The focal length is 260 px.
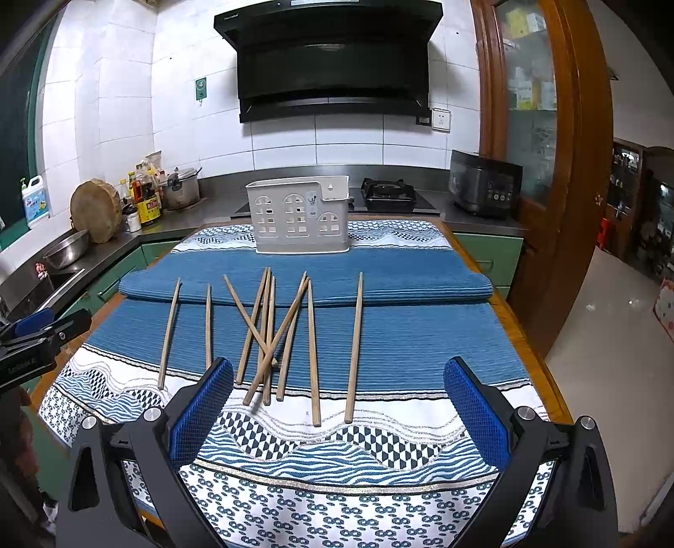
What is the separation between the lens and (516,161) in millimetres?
855

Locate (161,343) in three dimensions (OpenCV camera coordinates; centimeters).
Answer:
(-24.7, 8.0, 30.3)

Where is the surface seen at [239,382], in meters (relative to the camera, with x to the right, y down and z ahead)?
(-0.104, 0.102, 0.252)

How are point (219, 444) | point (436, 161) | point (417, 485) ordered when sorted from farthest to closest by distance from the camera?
1. point (436, 161)
2. point (219, 444)
3. point (417, 485)

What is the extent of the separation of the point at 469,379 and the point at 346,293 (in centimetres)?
29.2

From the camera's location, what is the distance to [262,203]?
460 millimetres

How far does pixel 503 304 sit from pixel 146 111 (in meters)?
1.792

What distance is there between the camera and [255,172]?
1.184m

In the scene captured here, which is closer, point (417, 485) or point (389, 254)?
point (417, 485)

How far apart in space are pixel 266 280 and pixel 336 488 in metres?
0.328

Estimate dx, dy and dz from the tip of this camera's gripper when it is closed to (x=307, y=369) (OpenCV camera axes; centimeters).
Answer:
(-3.2, 5.4, 14.4)

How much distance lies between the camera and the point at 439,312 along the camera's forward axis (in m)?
0.346

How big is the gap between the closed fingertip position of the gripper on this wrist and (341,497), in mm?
130

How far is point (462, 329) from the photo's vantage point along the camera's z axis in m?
0.312

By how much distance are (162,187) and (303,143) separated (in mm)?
740

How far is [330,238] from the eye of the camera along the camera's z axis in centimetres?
49.0

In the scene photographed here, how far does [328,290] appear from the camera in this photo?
1.269ft

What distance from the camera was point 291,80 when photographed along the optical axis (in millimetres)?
880

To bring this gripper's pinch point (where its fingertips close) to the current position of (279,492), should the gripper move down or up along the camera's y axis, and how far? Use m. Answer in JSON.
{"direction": "down", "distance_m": 0.127}

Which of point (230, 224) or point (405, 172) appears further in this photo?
point (405, 172)

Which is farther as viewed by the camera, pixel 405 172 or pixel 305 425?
pixel 405 172

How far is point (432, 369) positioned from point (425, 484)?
0.432 ft

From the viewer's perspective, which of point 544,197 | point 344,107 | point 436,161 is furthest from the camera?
point 436,161

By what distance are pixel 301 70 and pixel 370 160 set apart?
56.5 centimetres

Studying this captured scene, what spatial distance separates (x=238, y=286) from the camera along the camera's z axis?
1.343 feet

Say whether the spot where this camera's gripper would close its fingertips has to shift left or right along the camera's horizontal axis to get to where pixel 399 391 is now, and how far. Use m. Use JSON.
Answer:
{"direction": "right", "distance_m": 0.063}

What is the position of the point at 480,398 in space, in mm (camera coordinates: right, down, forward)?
(50, 39, 74)
